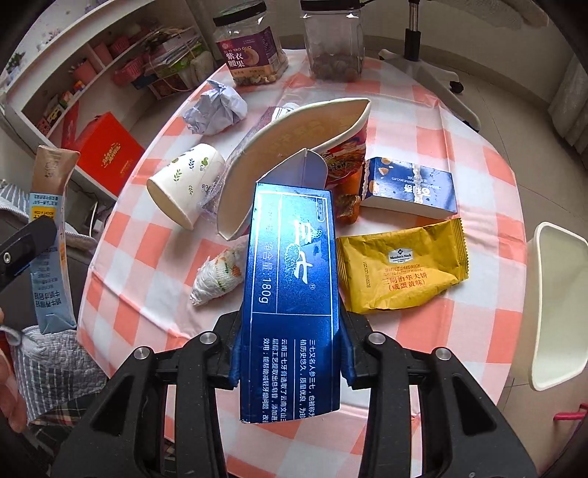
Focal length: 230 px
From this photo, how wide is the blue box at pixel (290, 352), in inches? 1.6 in.
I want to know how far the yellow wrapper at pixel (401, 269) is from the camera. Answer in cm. 18.4 cm.
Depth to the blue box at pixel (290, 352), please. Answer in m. 0.082 m.
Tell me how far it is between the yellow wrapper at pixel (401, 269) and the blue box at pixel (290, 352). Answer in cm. 14.1 cm.
